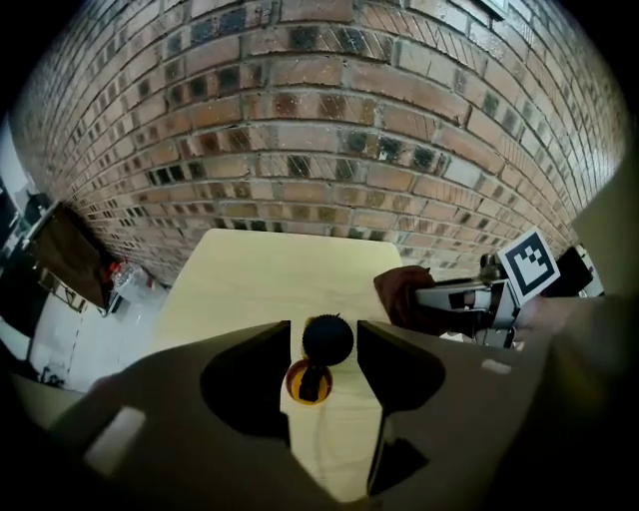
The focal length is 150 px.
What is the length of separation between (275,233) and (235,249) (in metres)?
0.122

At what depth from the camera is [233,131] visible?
0.739 ft

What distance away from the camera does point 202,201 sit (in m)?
0.349

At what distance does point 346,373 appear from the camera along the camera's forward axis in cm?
22.4

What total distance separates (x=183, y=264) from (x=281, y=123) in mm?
831

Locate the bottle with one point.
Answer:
[310,381]

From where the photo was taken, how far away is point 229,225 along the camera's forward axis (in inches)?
16.50

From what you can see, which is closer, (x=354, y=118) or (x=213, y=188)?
(x=354, y=118)

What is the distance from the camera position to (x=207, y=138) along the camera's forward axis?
0.227 m

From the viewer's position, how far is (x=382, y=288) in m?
0.241

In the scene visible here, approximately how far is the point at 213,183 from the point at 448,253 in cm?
80.2

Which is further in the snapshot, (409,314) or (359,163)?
(359,163)

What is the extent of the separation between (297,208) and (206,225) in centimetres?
31.8

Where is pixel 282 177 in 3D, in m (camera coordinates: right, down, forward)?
(-0.087, -0.163, 0.308)

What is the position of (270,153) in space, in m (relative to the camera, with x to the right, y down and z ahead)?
(-0.104, -0.198, 0.266)

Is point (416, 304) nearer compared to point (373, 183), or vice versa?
point (416, 304)

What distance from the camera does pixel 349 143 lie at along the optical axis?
0.249m

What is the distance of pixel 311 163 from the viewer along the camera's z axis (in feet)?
0.930
